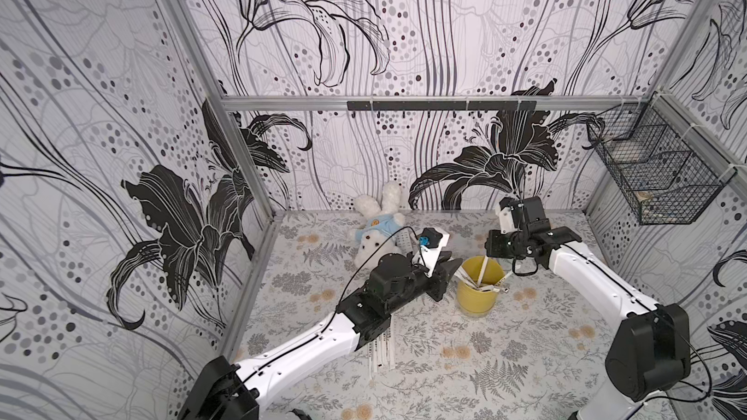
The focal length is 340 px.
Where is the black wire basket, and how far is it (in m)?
(659, 163), 0.910 m
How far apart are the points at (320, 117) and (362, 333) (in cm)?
70.1
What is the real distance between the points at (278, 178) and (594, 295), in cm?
102.5
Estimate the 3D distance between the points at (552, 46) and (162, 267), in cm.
106.7
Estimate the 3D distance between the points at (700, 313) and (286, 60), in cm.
119.3
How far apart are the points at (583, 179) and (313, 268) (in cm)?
97.2
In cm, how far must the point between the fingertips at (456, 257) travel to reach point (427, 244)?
13.9
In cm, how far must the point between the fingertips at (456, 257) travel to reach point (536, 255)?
16.8
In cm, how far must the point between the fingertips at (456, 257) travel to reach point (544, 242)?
18.6
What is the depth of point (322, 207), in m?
1.267
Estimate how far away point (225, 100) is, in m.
0.927
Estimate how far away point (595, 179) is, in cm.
117.6
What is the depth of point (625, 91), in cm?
94.2
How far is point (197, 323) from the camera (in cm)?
87.3
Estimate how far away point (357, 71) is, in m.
0.890
